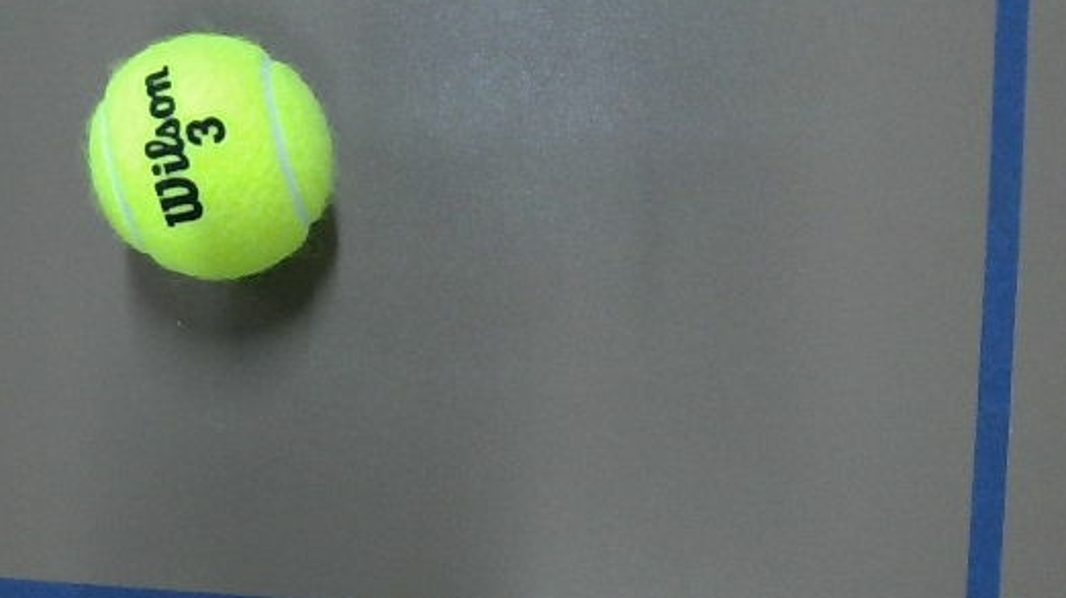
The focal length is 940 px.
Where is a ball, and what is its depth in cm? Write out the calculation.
Position in the image: (209, 133)
Edges: (107, 85), (309, 224)
Size in the image = √((309 - 107)² + (224 - 85)²) = 245 px
True size ≈ 6.5 cm
Depth = focal length · true size / size in the image = 940 · 6.5 / 245 = 24.9 cm
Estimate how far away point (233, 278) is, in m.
0.279
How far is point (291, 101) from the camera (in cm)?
25.6
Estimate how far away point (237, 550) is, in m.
0.308
